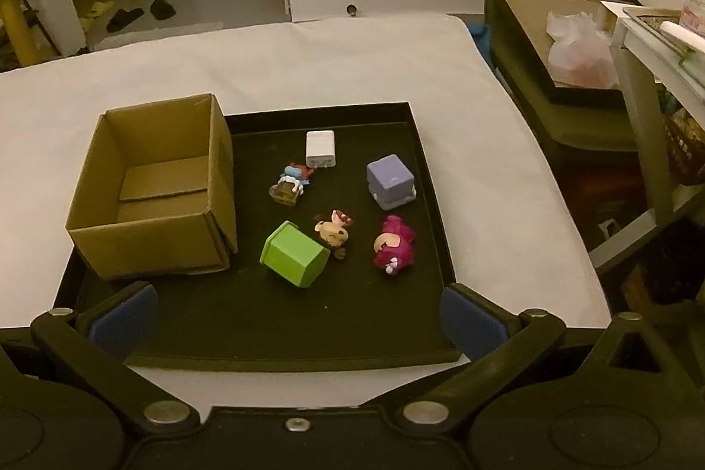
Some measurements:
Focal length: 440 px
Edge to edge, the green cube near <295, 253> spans 6.0 centimeters.
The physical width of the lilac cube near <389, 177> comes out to 5.0 centimeters.
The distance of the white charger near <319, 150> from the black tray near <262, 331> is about 23.2 centimeters.
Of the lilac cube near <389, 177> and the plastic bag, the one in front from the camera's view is the lilac cube.
